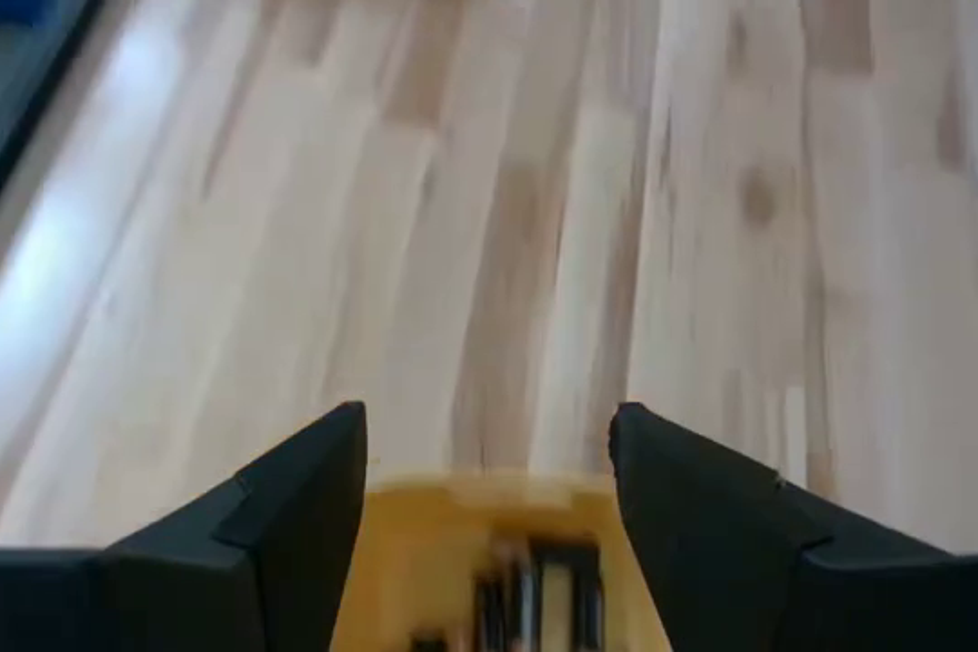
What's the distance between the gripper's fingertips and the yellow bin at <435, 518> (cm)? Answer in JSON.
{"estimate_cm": 16.1}
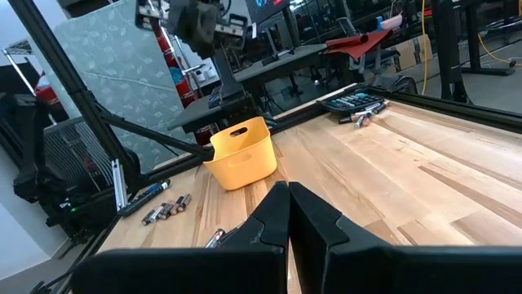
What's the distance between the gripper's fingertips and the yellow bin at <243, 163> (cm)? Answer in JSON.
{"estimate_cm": 40.5}
